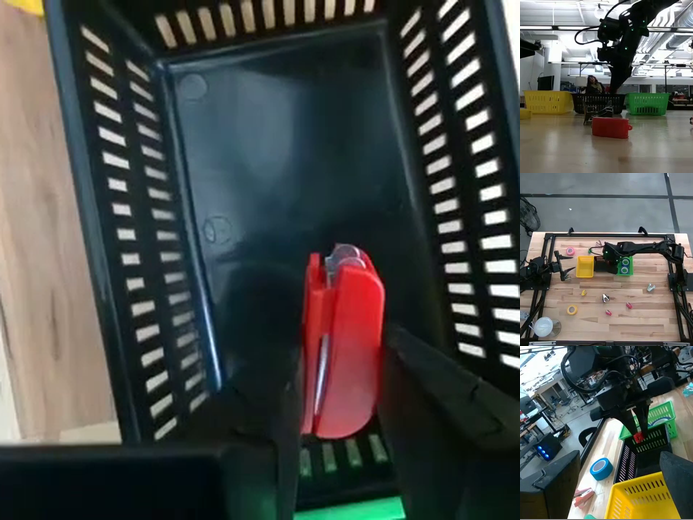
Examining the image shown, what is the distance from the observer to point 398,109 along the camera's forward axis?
16.4cm

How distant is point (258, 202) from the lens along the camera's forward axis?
16.8 centimetres

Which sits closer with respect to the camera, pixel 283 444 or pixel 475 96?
pixel 283 444

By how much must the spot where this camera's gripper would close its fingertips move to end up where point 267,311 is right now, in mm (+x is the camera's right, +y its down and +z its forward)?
(-16, -1, 59)

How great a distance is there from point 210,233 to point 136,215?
0.036 meters

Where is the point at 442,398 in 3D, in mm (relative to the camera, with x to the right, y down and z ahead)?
(27, 20, 67)

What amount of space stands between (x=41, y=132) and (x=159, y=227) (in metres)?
0.065

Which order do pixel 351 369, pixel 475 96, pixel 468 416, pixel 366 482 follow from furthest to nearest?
pixel 366 482, pixel 475 96, pixel 351 369, pixel 468 416

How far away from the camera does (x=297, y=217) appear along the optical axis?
0.167 m

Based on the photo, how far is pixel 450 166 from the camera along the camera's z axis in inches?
5.59

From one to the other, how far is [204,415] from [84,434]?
12.9 cm

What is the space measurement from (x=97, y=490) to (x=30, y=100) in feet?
0.569

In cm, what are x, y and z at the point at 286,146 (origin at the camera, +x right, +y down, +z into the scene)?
(1.0, -4.1, 16.8)

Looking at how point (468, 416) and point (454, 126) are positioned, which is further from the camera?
point (454, 126)

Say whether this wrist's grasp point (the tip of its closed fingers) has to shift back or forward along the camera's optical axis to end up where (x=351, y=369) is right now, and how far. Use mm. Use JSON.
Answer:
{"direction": "back", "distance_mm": 17}

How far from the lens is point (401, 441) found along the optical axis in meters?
0.082

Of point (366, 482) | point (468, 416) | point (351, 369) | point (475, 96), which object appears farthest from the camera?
point (366, 482)

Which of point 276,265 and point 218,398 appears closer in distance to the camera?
point 218,398

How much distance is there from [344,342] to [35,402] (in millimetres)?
135

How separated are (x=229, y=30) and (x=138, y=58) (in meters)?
0.032

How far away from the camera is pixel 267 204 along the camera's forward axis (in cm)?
16.8

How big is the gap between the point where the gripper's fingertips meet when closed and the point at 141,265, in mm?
62

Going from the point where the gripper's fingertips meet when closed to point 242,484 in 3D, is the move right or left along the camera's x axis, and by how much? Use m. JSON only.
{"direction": "left", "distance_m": 0.021}

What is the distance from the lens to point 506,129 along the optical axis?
11.4 centimetres

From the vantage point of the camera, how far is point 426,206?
0.160m

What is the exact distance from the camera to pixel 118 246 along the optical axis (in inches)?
4.96

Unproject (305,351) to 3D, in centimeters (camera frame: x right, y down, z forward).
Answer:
(0.9, 1.8, 9.3)
